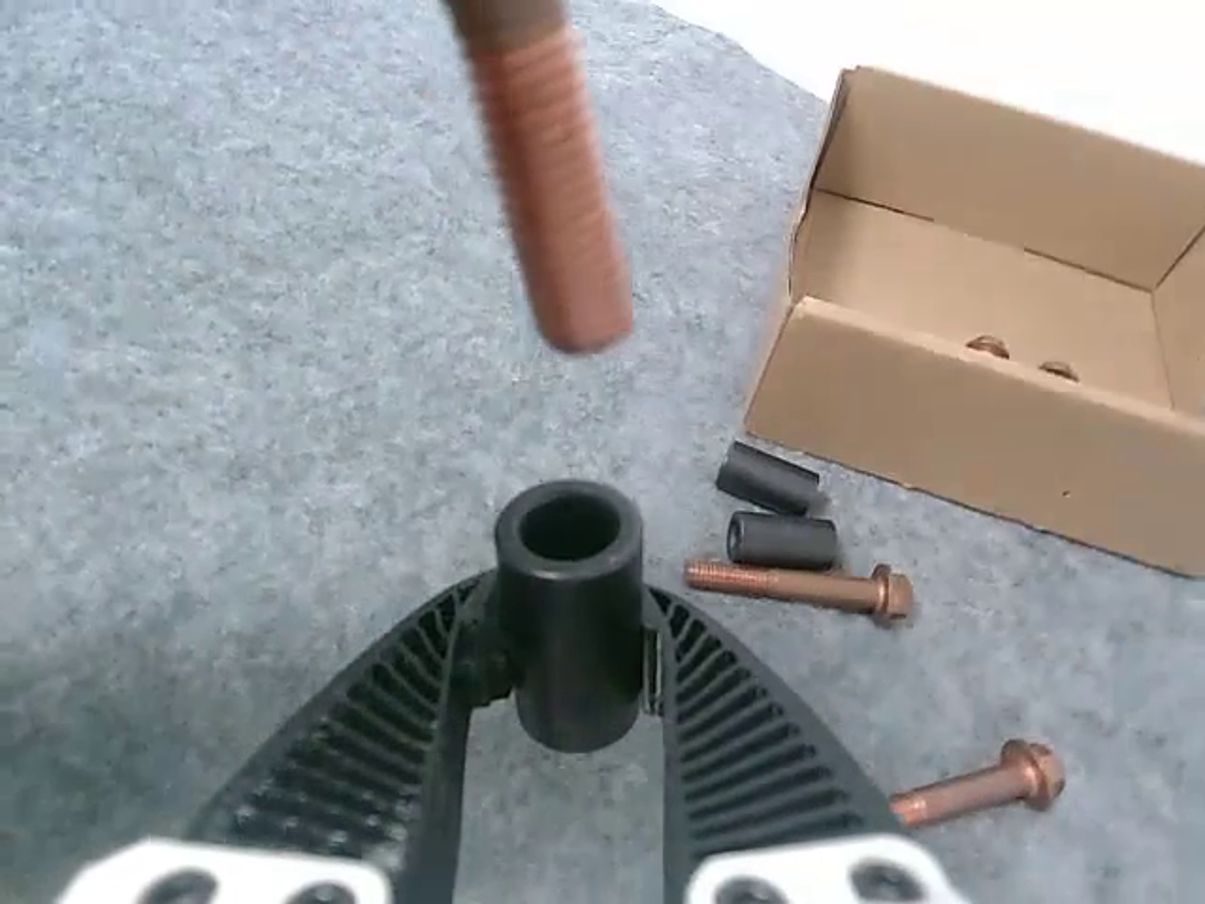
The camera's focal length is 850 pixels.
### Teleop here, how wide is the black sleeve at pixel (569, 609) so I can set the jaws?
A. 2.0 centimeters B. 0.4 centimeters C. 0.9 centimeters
A

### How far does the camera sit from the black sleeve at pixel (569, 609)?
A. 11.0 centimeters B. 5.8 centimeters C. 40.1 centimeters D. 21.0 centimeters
A

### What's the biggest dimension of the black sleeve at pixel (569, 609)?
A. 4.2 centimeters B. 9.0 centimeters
A

